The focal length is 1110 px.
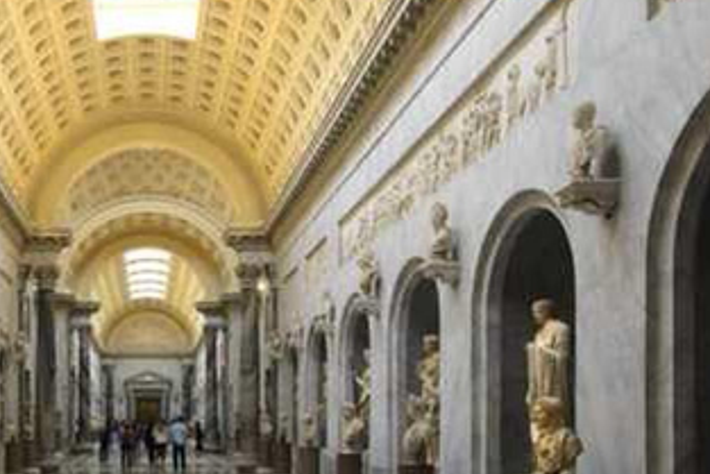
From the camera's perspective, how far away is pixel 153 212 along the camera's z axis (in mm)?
38947

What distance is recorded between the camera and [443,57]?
16365 millimetres

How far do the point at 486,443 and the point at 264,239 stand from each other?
21385 millimetres

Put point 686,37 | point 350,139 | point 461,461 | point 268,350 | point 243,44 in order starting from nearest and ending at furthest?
1. point 686,37
2. point 461,461
3. point 350,139
4. point 243,44
5. point 268,350

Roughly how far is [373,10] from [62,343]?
78.5 feet

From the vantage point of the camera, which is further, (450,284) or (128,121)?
(128,121)

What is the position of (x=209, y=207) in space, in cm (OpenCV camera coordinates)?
(-500, -102, 3816)

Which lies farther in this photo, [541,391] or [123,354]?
[123,354]

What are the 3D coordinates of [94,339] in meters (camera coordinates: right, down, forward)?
(-14.87, 5.83, 62.21)

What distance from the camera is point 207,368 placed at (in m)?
52.1

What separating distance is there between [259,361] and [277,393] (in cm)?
457

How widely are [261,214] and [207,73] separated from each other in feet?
18.2

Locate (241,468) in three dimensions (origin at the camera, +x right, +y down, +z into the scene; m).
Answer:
(-3.27, 6.70, 31.91)

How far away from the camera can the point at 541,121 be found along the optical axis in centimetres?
1212

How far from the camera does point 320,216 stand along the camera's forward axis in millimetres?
26871

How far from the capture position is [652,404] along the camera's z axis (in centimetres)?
931

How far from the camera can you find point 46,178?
3434cm

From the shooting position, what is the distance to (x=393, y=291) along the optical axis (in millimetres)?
18620

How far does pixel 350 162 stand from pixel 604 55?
1311cm

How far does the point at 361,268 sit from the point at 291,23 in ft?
22.2

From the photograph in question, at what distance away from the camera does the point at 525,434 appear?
45.4 feet

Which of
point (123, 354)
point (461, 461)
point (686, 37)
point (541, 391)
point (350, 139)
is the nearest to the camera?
point (686, 37)

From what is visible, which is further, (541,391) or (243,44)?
(243,44)
